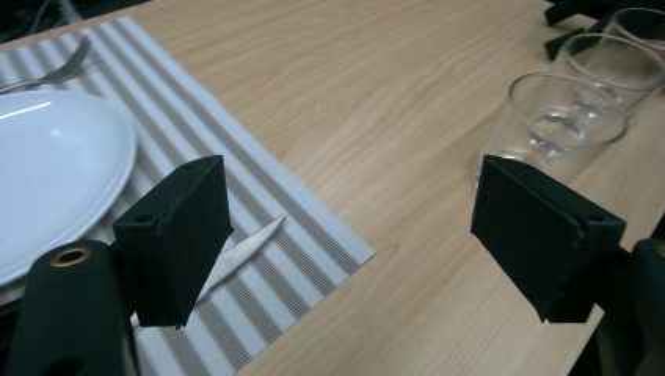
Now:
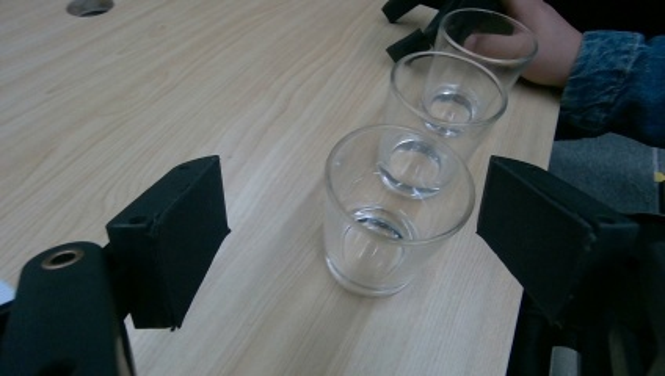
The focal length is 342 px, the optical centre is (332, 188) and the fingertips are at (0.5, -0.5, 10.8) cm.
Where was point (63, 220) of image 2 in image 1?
[286, 113]
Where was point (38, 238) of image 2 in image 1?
[268, 124]
